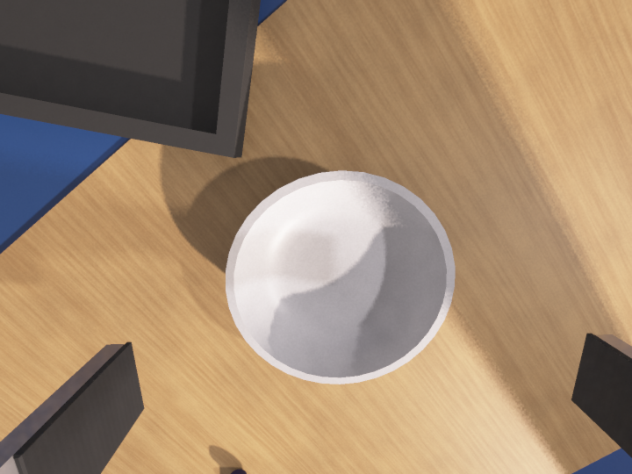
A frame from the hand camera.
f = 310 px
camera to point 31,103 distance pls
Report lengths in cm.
approx. 9.9 centimetres

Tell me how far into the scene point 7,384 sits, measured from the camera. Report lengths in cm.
approx. 14.2 centimetres

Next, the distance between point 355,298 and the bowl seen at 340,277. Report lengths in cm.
approx. 1.1 centimetres

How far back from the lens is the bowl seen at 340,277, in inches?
approx. 5.0 inches

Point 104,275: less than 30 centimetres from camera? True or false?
true

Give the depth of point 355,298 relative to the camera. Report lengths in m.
approx. 0.129 metres

